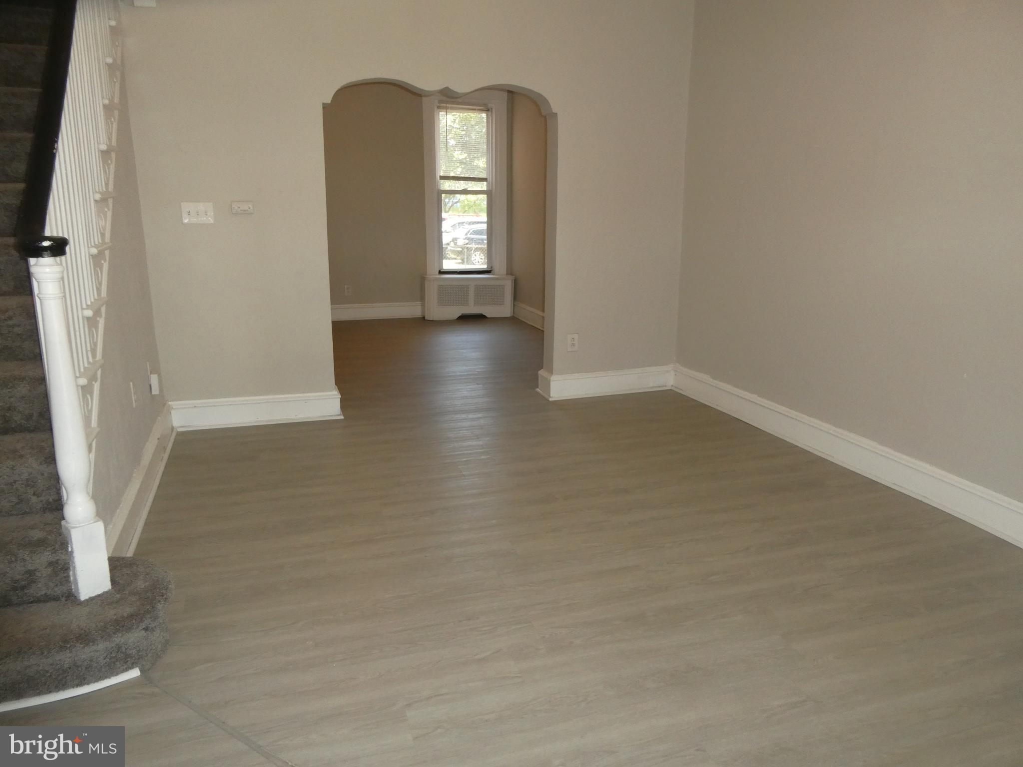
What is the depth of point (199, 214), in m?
3.980
